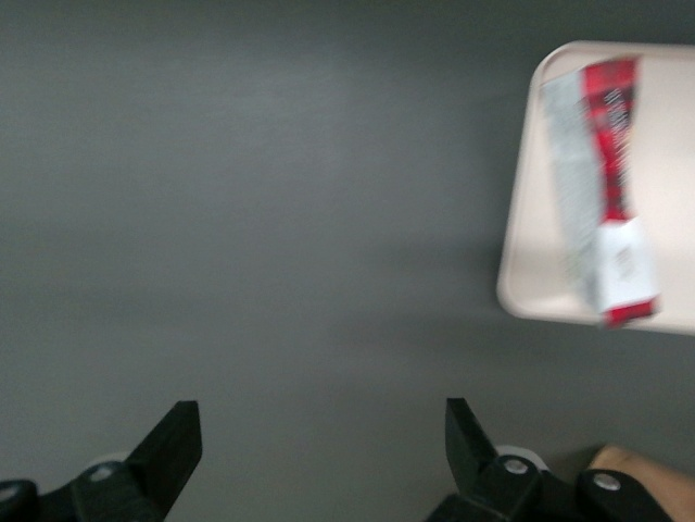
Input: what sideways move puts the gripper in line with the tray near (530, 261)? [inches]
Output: right by 8 in
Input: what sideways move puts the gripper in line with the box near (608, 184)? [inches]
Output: right by 9 in
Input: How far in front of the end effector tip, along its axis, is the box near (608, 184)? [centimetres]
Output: roughly 19 cm
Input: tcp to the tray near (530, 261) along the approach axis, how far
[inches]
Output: roughly 11 in
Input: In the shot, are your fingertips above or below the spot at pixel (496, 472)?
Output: above
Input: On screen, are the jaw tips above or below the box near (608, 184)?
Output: below
